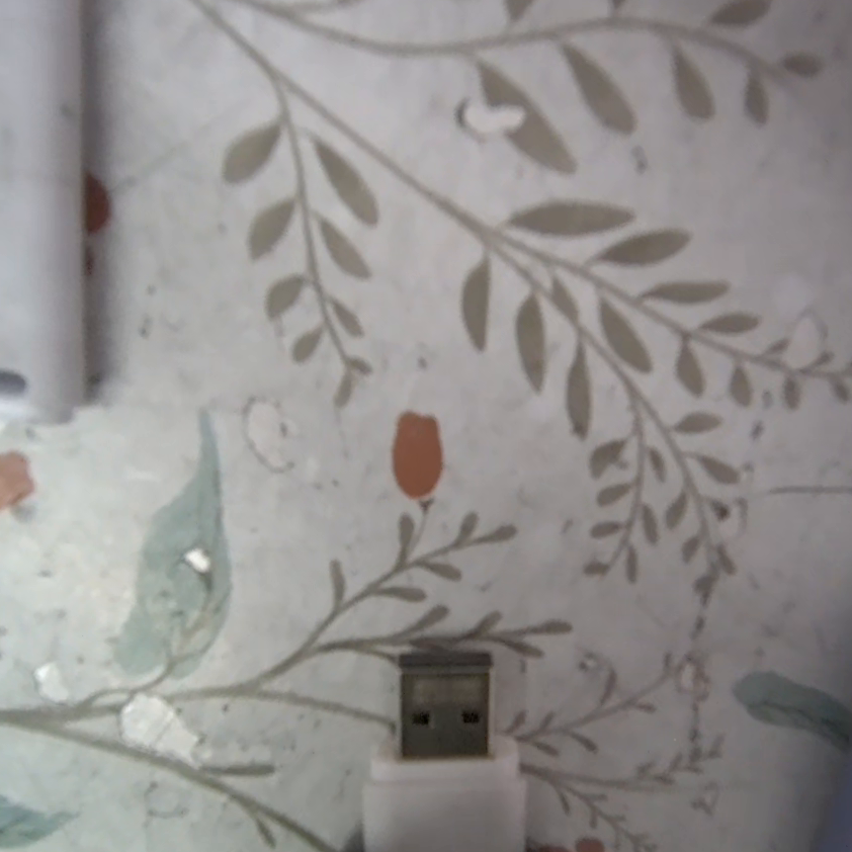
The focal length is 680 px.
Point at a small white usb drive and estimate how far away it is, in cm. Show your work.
Location: (442, 790)
Edge pixels: (363, 831), (524, 831)
Apparent span = 524 − 363 = 161 px
Real span ≈ 2.1 cm
Depth = focal length × real span / apparent span = 680 × 2.1 / 161 = 8.9 cm
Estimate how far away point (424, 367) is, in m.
0.08
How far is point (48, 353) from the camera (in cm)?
7.0
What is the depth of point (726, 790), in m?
0.10
